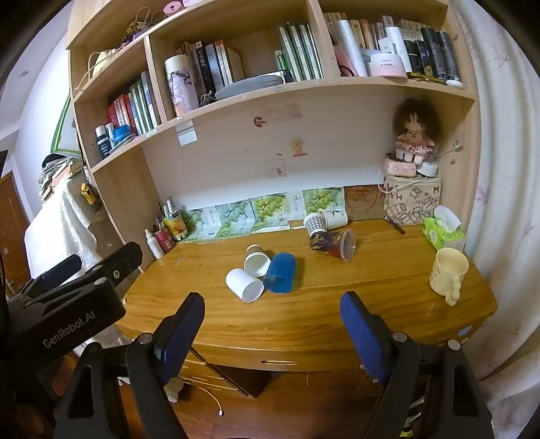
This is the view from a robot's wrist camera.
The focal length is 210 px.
- white cup (x, y): 334,218
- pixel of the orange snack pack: Not found
